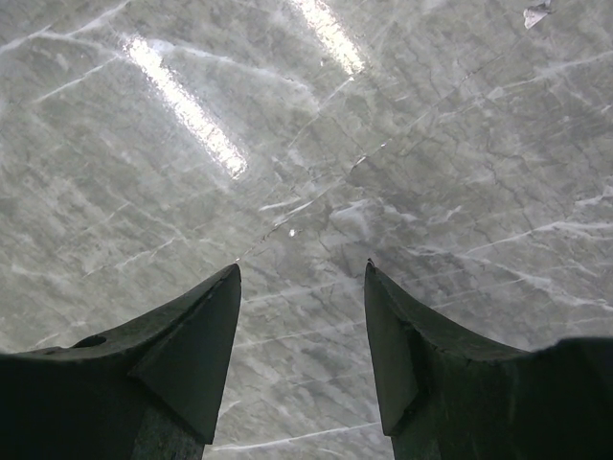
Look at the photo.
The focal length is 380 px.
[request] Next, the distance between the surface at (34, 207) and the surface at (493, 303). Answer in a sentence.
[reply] My estimate is 0.283 metres.
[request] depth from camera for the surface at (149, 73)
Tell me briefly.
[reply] Roughly 0.202 metres from the viewpoint.
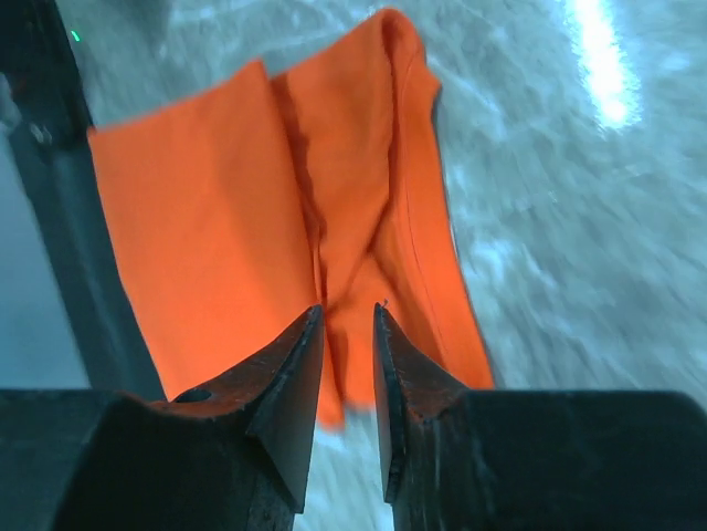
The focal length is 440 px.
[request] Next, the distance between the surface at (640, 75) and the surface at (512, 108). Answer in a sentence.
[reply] My estimate is 0.054 metres.
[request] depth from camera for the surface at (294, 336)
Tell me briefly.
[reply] Roughly 0.114 metres from the viewpoint.
